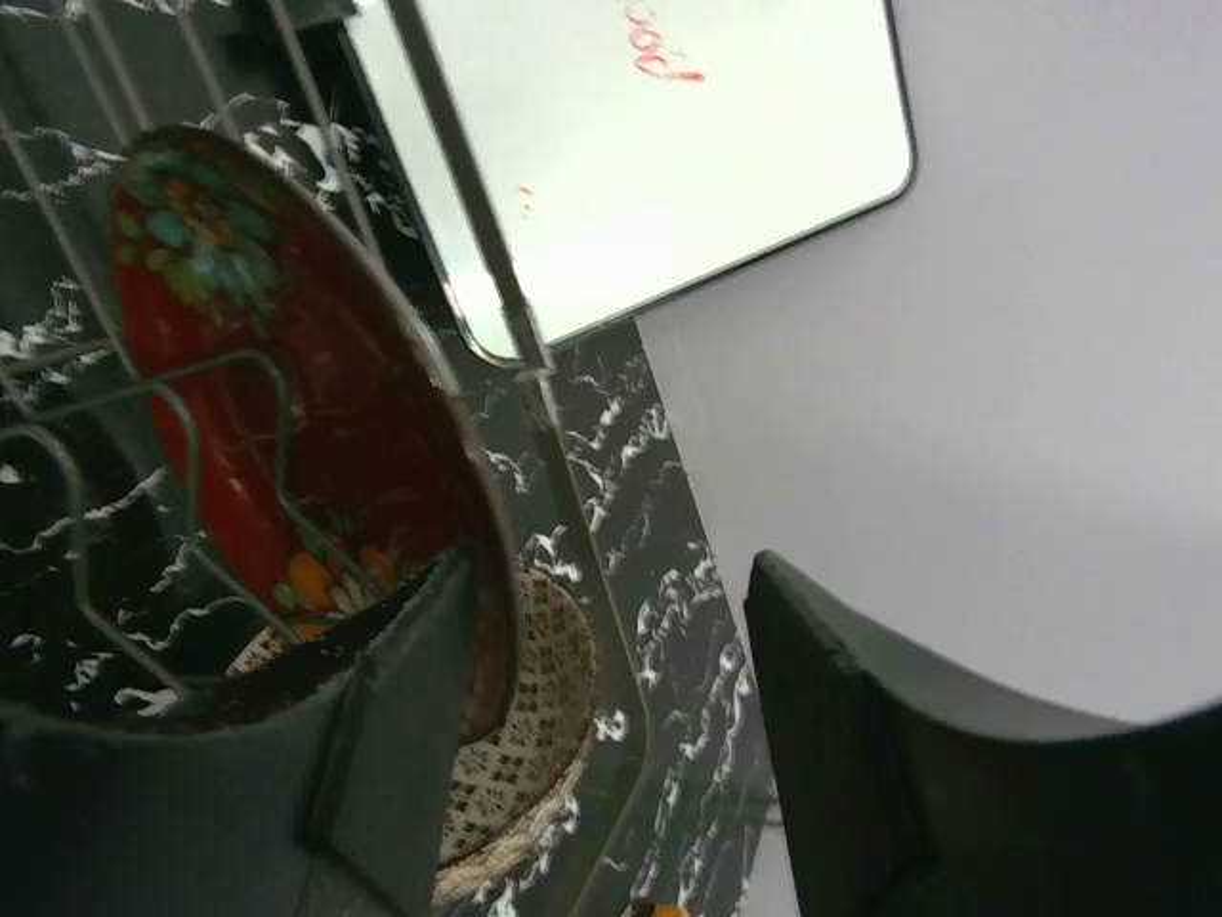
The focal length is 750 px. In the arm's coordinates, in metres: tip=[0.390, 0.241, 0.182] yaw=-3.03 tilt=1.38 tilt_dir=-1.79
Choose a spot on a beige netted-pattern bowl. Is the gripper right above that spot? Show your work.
Beige netted-pattern bowl: at (516, 778)
Spot straight below the gripper: (141, 617)
Gap right in the picture ≈ 0.048 m
Gap up in the picture ≈ -0.046 m
Picture right, in the arm's axes = (cos(yaw), sin(yaw)) = (cos(-3.03), sin(-3.03)) = (-0.994, -0.111)
Picture up, in the arm's axes = (-sin(yaw), cos(yaw)) = (0.111, -0.994)
Move = gap right × picture right + gap up × picture up = 0.048 × (-0.994, -0.111) + (-0.046) × (0.111, -0.994) = (-0.053, 0.040) m
New position = tip + move = (0.390, 0.241) + (-0.053, 0.040) = (0.337, 0.281) m
Length of the move = √((-0.053)² + 0.040²) = 0.066 m
Lined up (within 0.02 m)? 0.066 ≥ 0.02, so no
